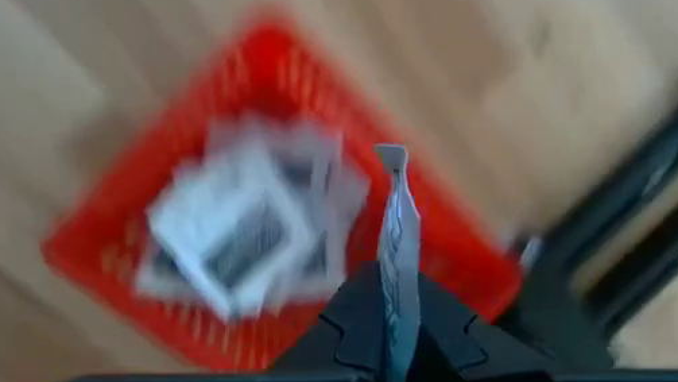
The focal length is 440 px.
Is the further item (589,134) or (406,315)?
(589,134)

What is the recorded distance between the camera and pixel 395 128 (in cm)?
23.0

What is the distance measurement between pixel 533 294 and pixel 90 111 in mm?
252

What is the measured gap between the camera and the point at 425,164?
23.8 centimetres

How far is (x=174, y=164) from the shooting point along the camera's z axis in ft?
0.596

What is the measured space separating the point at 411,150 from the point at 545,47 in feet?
0.316

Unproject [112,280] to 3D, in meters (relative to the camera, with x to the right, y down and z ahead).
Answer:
(-0.084, 0.033, 0.162)

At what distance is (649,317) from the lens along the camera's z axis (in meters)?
0.285

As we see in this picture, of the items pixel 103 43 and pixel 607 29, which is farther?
pixel 607 29

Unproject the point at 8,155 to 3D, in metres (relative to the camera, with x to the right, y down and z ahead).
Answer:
(-0.142, -0.015, 0.190)

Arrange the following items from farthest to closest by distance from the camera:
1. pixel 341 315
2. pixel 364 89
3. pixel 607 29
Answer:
pixel 607 29
pixel 364 89
pixel 341 315

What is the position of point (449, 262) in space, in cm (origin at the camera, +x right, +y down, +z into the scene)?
(5.6, 3.6, 21.7)

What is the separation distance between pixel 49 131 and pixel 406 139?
16.7 centimetres

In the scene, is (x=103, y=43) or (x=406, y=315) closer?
(x=406, y=315)

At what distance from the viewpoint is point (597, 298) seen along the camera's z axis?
0.271 metres

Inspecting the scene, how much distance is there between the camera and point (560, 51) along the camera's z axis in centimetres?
24.5

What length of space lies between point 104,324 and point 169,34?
0.141 m

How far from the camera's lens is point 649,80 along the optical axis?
26.4 centimetres

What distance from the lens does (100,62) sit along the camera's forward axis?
0.191 meters

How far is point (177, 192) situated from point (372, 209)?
3.62 inches

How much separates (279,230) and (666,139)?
0.247 metres

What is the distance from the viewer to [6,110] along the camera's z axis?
18.6cm

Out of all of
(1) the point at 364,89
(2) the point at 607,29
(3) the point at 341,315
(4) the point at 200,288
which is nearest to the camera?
(3) the point at 341,315
